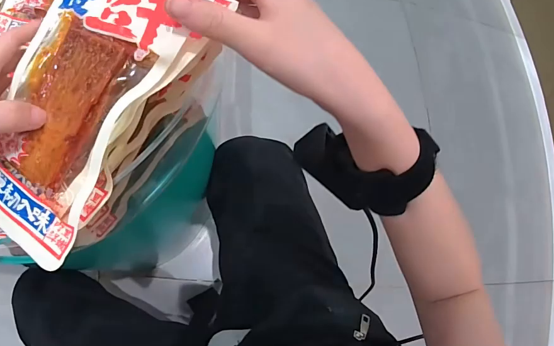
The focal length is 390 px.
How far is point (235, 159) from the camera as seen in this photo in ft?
1.925

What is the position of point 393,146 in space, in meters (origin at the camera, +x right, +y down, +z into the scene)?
(0.067, -0.015, 0.212)

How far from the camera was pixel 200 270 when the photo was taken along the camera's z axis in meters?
0.796

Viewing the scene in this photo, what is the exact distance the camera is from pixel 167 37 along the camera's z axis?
0.608 ft

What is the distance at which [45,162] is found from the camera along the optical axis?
0.186 m

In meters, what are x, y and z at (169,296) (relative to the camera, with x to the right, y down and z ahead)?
(-0.219, 0.258, 0.758)

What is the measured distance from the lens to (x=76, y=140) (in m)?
0.189

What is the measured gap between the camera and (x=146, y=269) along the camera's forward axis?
2.564 feet

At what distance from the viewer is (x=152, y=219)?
0.621 m

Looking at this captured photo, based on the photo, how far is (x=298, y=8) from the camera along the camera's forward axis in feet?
0.611

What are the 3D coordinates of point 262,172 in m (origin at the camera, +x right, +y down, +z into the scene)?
(-0.021, -0.001, 0.561)

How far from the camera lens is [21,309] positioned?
473mm
